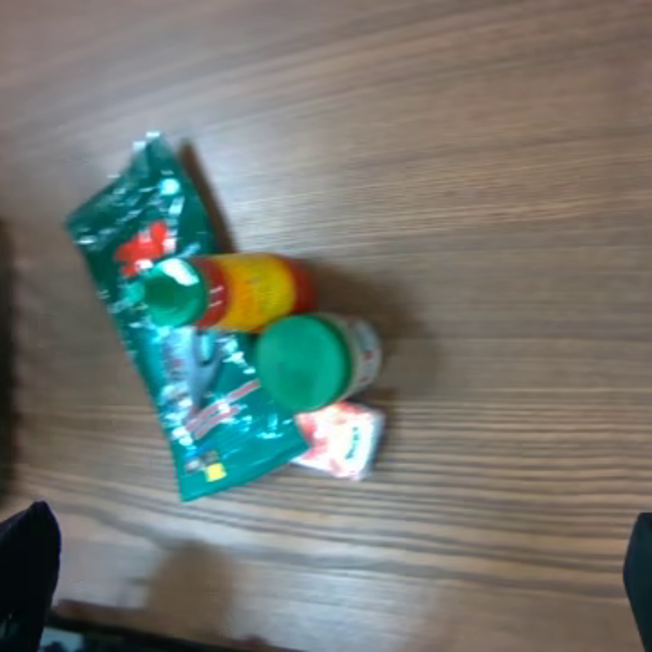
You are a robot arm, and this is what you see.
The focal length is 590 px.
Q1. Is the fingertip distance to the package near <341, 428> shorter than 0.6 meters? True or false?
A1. true

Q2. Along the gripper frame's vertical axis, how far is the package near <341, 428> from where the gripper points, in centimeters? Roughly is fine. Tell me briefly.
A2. It's 18 centimeters down in the gripper's frame.

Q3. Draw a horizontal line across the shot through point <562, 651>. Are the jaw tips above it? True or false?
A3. True.

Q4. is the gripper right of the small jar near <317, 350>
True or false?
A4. true

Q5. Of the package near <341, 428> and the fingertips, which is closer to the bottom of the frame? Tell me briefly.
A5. The fingertips are nearer the bottom of the frame than the package near <341, 428>.

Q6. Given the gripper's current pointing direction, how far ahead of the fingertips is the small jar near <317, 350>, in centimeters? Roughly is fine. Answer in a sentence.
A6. The remaining forward travel before the fingers are even with the small jar near <317, 350> is 27 centimeters.

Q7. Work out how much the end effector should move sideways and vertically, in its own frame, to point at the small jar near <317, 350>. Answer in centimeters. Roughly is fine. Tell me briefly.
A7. Move 2 centimeters to the left and 10 centimeters down.

